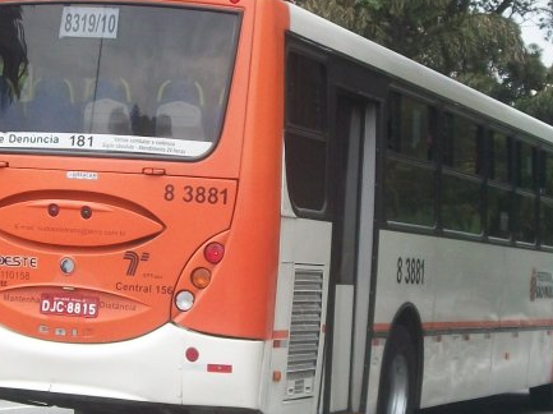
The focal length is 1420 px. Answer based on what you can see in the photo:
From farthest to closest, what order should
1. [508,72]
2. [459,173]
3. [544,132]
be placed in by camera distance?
1. [508,72]
2. [544,132]
3. [459,173]

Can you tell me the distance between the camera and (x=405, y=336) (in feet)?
37.9

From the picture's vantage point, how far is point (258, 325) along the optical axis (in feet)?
28.4

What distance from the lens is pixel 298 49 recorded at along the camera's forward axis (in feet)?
30.7

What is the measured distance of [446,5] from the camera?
87.8 ft

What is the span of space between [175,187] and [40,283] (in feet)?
3.44

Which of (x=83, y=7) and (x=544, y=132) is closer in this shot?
(x=83, y=7)

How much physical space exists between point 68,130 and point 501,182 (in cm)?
619

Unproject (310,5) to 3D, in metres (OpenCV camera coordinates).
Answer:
(0.63, -3.70, 26.20)

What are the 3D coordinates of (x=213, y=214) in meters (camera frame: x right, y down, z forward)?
(-0.38, 0.04, 8.73)

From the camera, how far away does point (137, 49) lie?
9052mm

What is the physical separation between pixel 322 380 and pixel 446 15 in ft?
61.8

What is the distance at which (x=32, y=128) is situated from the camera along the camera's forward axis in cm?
913

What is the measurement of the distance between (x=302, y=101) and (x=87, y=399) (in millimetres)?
2403

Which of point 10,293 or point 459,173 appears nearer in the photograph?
point 10,293

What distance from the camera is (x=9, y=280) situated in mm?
8946

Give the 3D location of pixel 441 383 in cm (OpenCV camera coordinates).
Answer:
(144, 154, 1247)

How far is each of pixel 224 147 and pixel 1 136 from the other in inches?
59.2

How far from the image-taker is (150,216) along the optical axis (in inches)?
346

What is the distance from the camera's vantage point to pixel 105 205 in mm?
8836

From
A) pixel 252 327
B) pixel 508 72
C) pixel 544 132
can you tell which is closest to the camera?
pixel 252 327

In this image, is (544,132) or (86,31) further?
(544,132)

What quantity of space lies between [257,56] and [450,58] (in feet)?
60.5
